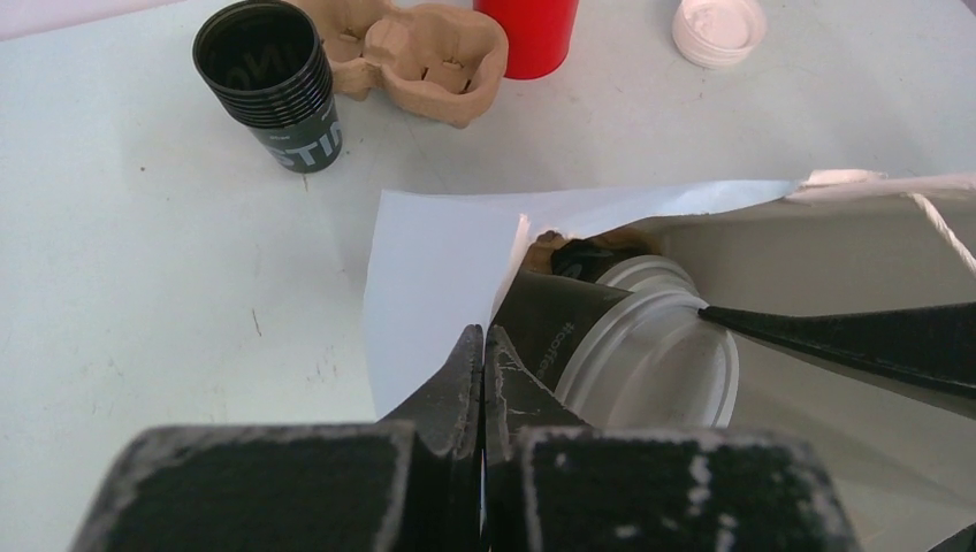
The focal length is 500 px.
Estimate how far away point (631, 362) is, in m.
0.149
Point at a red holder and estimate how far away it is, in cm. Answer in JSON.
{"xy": [526, 25], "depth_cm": 45.5}
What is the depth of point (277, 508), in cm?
3.0
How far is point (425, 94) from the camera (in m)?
0.427
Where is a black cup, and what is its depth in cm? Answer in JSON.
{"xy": [259, 54], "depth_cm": 40.1}
